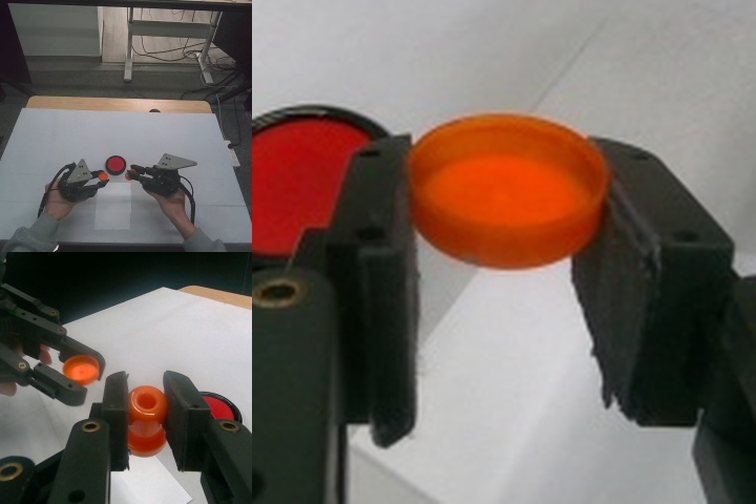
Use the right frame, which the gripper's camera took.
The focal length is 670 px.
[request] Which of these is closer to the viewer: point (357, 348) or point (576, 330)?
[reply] point (357, 348)
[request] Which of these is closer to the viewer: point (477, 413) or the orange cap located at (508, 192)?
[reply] orange cap located at (508, 192)
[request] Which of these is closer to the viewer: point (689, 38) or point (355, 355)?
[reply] point (355, 355)
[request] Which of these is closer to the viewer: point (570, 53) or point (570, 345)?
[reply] point (570, 345)
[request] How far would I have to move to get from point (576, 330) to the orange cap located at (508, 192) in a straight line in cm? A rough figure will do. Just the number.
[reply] 11
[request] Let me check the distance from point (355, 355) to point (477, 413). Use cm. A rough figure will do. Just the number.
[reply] 11
